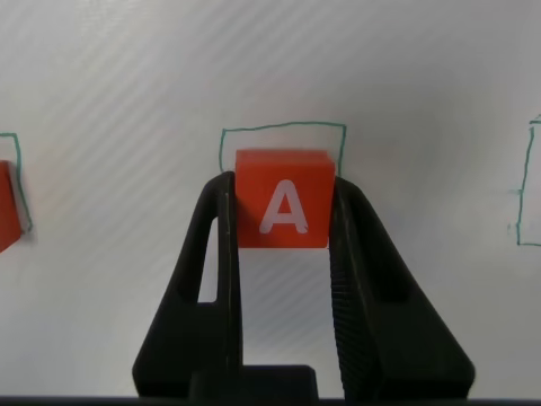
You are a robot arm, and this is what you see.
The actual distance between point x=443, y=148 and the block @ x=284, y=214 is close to 6.3 centimetres.
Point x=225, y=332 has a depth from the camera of 7.2 centimetres.
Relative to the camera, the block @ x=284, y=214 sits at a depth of 11.2 centimetres.
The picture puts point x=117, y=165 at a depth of 12.3 centimetres.
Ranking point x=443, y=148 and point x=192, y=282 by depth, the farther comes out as point x=443, y=148.
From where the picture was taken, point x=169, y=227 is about 13.2 centimetres away.
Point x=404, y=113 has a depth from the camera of 12.5 centimetres.
